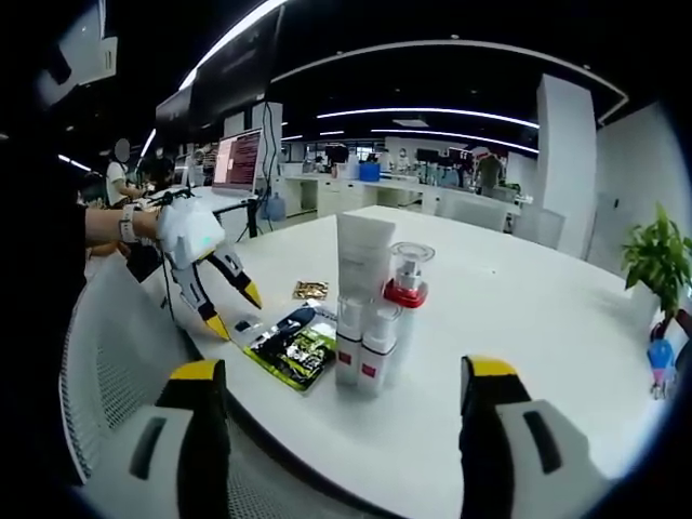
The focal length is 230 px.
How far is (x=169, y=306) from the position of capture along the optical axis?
0.35 meters

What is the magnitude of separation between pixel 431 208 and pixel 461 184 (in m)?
1.53

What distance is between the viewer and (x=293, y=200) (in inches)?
146.18

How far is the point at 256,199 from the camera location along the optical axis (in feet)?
2.30

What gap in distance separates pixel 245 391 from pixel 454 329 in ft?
1.04

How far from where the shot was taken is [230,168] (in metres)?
0.75

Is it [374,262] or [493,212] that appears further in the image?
[493,212]

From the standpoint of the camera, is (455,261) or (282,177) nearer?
(455,261)

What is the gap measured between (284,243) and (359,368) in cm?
53.0

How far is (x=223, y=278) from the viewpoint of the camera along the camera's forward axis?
0.46m

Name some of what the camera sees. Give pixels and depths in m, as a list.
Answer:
- gold foil packet (310,290): 0.438 m
- skincare products (376,308): 0.191 m
- green-and-dark packet (290,346): 0.293 m

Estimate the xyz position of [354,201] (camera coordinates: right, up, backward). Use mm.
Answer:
(145, 756, -2928)

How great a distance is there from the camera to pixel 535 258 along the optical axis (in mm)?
621

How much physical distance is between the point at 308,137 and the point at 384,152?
192.8cm

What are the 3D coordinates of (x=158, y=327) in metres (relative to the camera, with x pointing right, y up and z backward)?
(-0.325, -0.120, -0.290)

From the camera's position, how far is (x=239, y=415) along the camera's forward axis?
0.20m

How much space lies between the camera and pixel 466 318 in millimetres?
351

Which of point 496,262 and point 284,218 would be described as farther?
point 284,218
